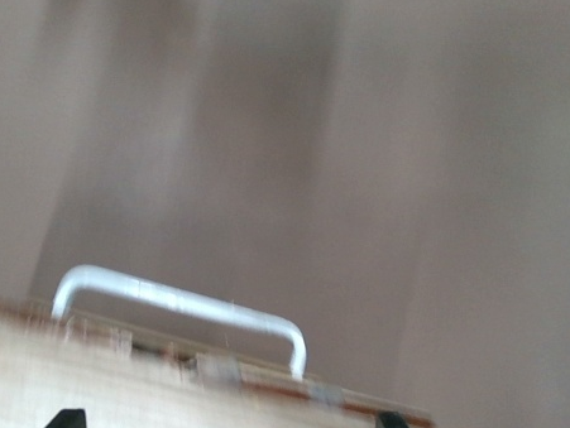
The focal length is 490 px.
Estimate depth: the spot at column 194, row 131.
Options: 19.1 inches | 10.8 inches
19.1 inches
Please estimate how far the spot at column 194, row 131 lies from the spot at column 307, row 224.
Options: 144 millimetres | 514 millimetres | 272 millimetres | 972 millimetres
144 millimetres
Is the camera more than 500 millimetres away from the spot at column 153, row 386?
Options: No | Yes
No
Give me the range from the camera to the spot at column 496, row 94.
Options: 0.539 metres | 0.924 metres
0.539 metres
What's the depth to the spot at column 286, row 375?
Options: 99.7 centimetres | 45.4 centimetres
45.4 centimetres
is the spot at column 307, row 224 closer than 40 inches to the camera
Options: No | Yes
Yes
